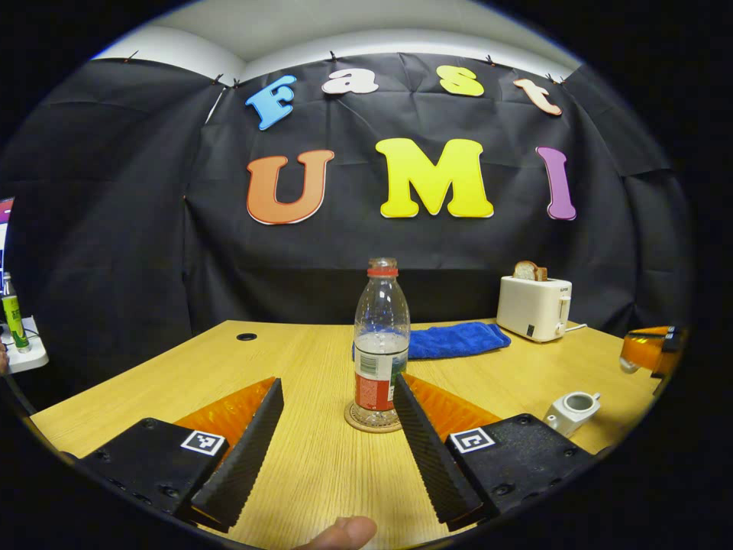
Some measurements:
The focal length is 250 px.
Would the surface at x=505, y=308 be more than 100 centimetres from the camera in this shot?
No
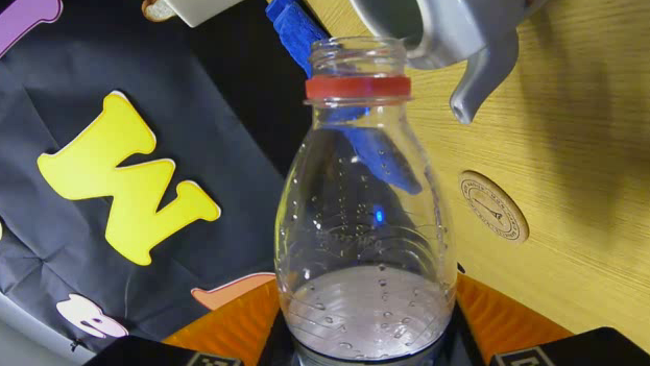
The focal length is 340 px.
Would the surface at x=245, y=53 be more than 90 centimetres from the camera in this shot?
No
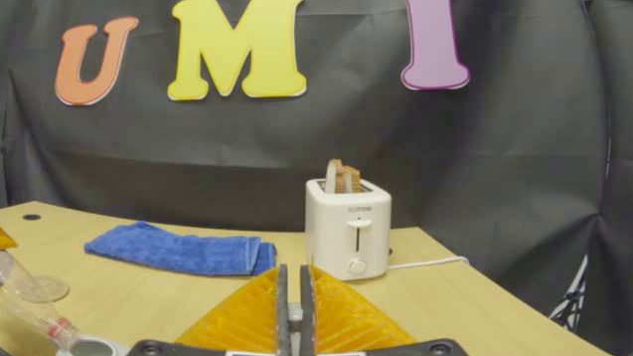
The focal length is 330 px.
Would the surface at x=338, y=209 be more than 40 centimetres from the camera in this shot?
Yes
